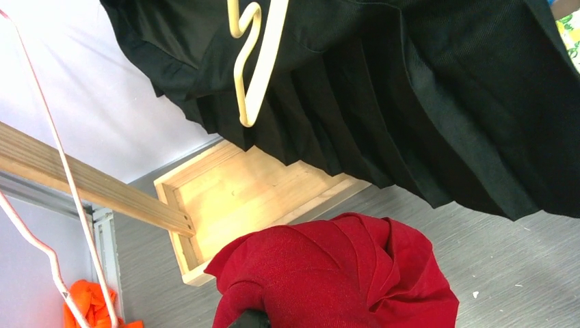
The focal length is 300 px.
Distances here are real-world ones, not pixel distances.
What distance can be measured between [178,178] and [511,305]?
578mm

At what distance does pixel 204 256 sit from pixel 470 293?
1.405ft

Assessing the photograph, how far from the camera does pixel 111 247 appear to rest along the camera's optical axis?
573mm

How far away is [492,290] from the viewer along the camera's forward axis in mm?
436

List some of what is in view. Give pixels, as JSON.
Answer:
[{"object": "orange cloth", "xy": [89, 303]}, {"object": "red cloth", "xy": [343, 274]}]

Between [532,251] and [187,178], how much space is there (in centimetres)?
58.1

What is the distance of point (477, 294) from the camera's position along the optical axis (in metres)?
0.438

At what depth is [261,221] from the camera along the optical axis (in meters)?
0.509

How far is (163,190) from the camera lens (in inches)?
21.52

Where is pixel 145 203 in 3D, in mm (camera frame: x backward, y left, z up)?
(-434, 213, -56)

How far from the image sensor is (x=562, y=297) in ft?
1.375

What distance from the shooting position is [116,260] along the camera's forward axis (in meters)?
0.563

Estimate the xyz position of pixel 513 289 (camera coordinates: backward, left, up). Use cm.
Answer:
(-43.2, -33.0, -18.2)

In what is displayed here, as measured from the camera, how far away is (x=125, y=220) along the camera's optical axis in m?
0.590
